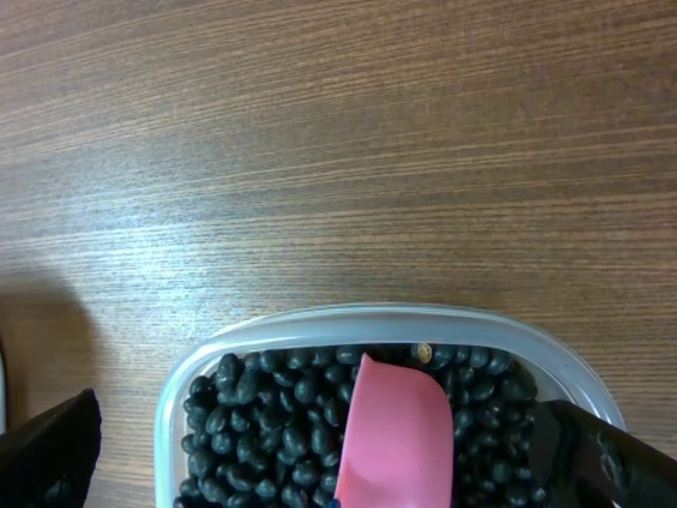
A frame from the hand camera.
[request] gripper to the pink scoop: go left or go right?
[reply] right
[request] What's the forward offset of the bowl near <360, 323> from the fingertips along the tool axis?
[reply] roughly 6.0 cm
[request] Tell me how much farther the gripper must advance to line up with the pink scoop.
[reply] roughly 3.4 cm
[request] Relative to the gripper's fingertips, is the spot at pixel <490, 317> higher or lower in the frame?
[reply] higher
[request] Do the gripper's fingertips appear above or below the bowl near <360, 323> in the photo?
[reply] below
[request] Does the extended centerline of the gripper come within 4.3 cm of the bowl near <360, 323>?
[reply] yes
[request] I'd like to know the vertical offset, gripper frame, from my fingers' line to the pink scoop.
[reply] 4.2 cm down
